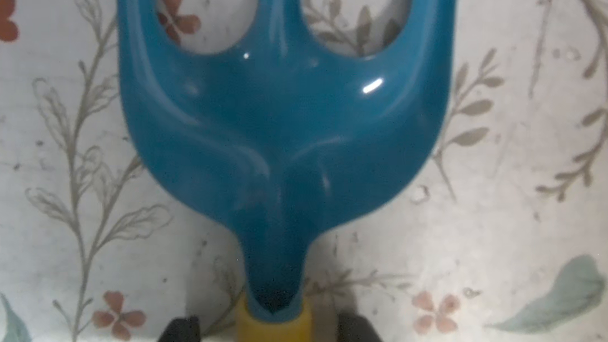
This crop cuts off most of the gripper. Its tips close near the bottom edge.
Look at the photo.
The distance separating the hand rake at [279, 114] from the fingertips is 2.1 inches.
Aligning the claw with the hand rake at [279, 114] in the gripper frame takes 0.1 inches right and 2.1 inches up.
